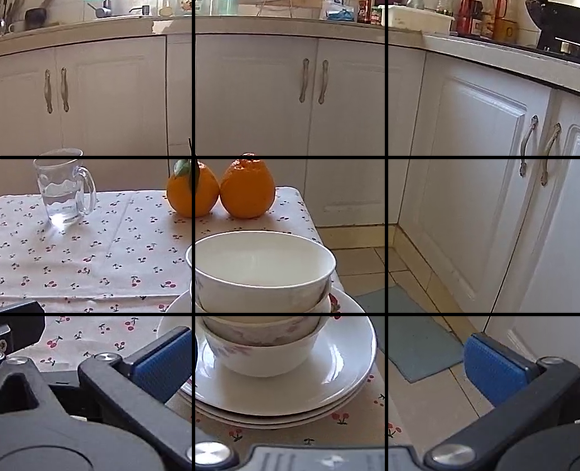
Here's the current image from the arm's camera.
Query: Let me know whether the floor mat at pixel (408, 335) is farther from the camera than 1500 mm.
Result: No.
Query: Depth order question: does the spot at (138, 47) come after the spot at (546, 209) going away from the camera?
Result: Yes.
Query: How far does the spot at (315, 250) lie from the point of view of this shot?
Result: 325 mm.
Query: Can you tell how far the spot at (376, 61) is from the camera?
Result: 1239 mm.
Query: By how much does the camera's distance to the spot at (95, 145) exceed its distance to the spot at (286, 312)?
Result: 959 mm.
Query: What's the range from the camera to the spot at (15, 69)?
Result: 1042 mm.
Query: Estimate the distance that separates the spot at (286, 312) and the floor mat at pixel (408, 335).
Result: 996 mm.
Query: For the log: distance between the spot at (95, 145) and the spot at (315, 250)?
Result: 1156 mm.
